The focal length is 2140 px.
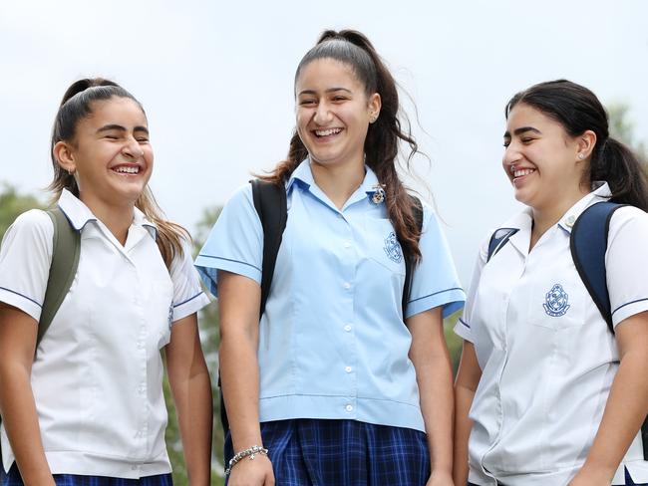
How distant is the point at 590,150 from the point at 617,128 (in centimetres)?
3463

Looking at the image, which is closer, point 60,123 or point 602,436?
point 602,436

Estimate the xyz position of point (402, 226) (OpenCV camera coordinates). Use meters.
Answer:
(0.28, -0.06, 7.61)

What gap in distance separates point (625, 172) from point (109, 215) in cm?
183

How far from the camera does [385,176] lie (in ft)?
26.4

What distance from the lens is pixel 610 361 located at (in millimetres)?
6801

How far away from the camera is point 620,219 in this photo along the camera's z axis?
6914 millimetres

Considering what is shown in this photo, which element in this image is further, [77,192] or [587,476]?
[77,192]

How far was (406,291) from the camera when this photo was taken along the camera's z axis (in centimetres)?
764

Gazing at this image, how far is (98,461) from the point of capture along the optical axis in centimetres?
697

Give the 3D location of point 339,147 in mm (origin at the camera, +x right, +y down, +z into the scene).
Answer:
(55, -336, 7551)

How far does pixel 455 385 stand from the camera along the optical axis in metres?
7.97

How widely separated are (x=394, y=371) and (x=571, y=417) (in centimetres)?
74

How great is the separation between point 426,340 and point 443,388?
0.19 metres

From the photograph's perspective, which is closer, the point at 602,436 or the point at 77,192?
the point at 602,436

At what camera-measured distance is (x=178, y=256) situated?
8016mm

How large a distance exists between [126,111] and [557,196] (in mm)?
1566

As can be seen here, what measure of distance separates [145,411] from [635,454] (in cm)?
166

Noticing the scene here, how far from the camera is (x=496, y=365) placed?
7.28 meters

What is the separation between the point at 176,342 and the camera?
7.87m

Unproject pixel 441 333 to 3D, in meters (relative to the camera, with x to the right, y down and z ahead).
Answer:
(0.42, 0.33, 7.72)
